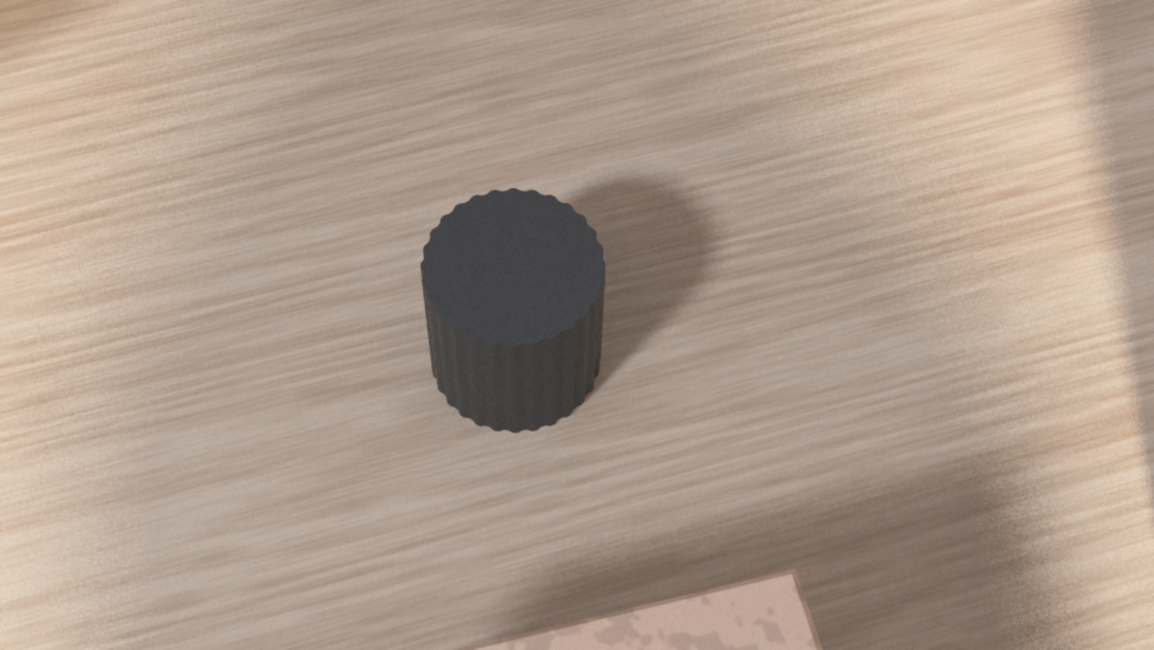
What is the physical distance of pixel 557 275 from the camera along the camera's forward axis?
0.27 meters

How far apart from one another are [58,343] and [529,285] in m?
0.08

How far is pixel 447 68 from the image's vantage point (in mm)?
318

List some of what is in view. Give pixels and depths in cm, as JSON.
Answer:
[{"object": "cap", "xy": [513, 308], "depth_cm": 26.2}]

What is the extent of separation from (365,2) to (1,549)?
0.12m

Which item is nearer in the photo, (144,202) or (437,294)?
(437,294)

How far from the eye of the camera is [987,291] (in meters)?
0.30

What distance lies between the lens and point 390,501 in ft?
0.91

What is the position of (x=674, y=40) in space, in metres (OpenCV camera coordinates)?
(0.017, -0.050, 0.322)

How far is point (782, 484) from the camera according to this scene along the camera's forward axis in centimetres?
28.0

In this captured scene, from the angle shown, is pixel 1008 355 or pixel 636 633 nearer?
pixel 636 633

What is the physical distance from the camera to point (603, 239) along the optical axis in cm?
30.1

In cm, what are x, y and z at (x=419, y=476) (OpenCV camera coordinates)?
(-2.4, 2.3, 28.0)

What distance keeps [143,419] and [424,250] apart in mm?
54

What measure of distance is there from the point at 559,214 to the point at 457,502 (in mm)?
46

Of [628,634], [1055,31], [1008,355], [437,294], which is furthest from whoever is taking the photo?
[1055,31]

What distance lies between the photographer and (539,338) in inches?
10.24

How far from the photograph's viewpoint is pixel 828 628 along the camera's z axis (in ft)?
0.88
